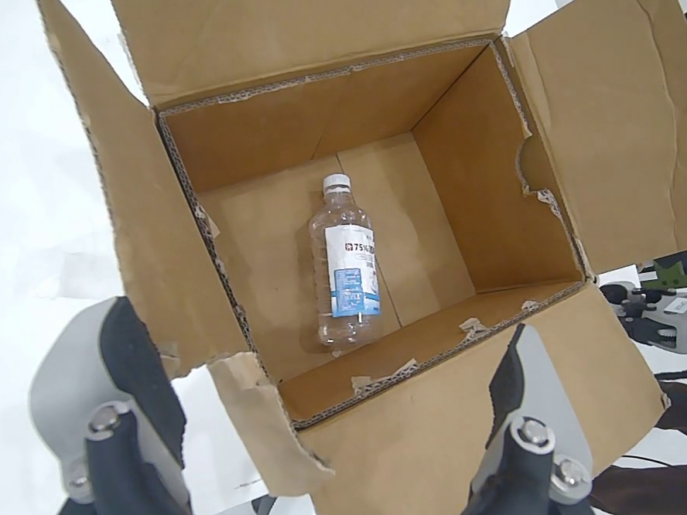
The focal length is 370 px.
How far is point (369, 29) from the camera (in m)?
0.26
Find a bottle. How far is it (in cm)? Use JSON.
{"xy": [343, 242], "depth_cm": 36.7}
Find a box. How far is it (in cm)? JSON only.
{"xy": [301, 41], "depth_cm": 24.8}
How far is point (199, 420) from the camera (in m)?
0.38
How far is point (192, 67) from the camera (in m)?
0.23
